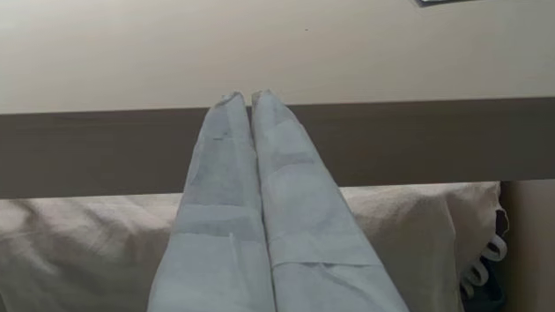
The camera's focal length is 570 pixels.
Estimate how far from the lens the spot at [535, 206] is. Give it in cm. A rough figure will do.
77cm.

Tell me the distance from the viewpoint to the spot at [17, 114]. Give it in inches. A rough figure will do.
15in.

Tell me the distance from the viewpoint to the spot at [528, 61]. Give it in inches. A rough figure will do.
19in.

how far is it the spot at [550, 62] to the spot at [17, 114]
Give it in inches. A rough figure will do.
16in.

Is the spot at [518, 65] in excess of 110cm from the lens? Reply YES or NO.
NO.

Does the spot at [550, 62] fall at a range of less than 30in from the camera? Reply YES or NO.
YES.

